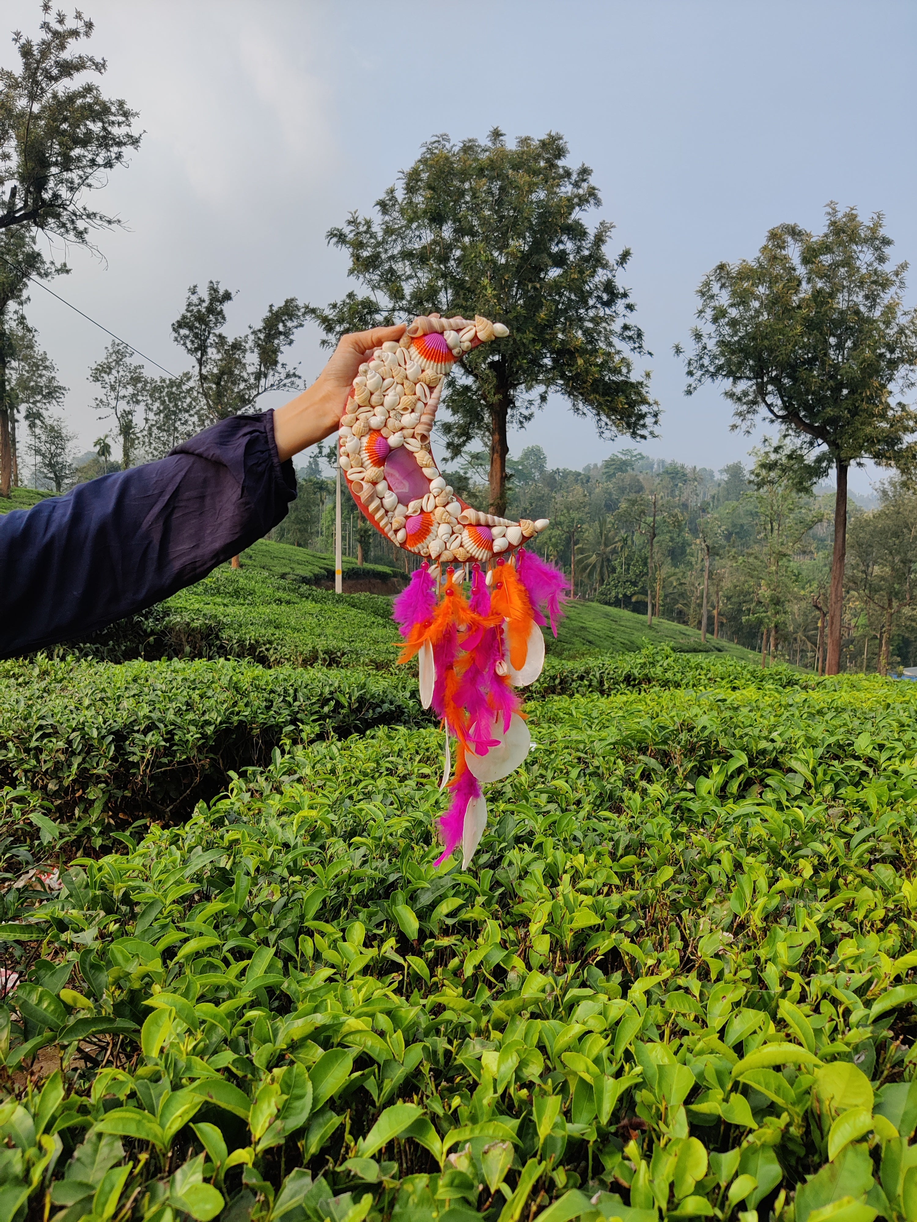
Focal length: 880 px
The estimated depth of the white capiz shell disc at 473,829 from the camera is 78.5 centimetres.
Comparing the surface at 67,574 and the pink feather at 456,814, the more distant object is the pink feather at 456,814.
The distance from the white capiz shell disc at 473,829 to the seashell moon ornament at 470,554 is 24.8 centimetres.
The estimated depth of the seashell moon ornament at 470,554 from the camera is 72.7 centimetres.
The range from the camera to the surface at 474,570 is 75.4 centimetres.
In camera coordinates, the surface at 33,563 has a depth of 65.6 centimetres.
